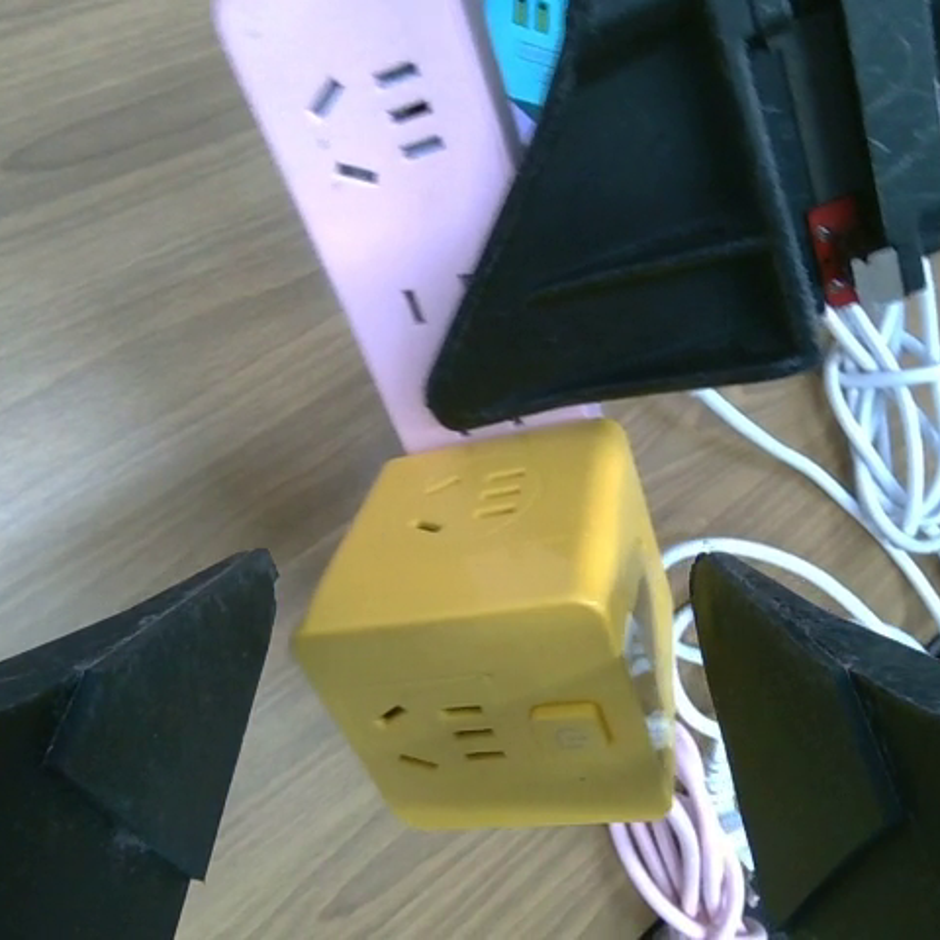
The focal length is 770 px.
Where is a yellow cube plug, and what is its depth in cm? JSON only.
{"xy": [498, 627], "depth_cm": 11.9}
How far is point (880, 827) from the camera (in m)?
0.076
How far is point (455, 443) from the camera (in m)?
0.170
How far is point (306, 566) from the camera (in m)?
0.288
